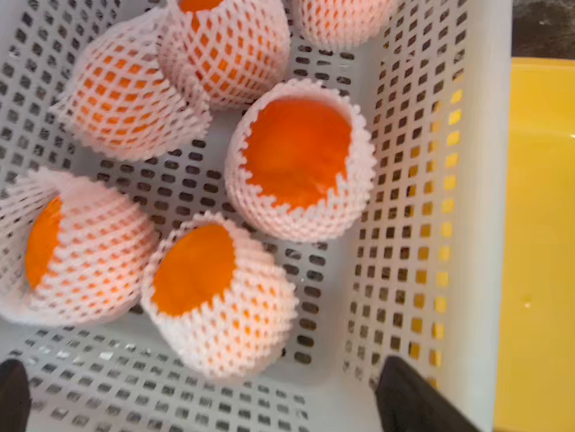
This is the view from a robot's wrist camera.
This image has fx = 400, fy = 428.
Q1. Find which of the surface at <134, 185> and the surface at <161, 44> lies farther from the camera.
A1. The surface at <134, 185>.

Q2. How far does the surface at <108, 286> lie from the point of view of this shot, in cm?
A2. 20.1 centimetres.

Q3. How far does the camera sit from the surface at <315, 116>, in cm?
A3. 20.5 centimetres.

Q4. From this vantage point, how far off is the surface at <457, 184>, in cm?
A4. 20.2 centimetres.

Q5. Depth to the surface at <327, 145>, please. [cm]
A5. 20.1 centimetres.

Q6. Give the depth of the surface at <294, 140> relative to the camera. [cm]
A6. 20.3 centimetres.

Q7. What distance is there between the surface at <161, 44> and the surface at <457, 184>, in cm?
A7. 16.2 centimetres.

